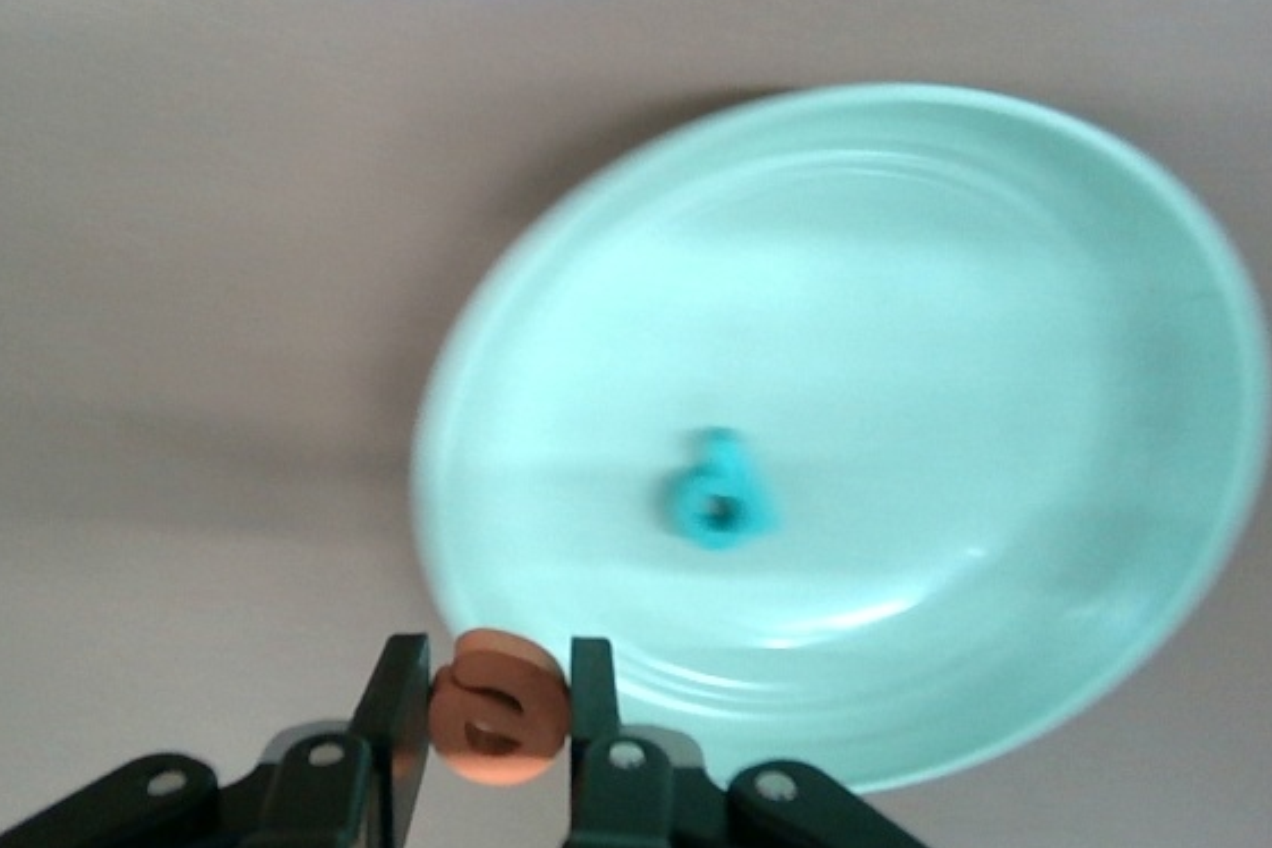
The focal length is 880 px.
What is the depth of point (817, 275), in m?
0.208
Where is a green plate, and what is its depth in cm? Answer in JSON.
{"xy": [1007, 275], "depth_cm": 20.6}
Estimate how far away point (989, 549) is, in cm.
24.2
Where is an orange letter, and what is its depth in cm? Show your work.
Location: (497, 708)
Edges: (485, 784), (515, 635)
Size in pixels = sqrt((515 - 485)^2 + (784 - 635)^2) = 152 px
Actual size: about 2.8 cm
Depth = focal length * actual size / size in pixels = 880 * 2.8 / 152 = 16.2 cm
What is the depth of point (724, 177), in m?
0.194
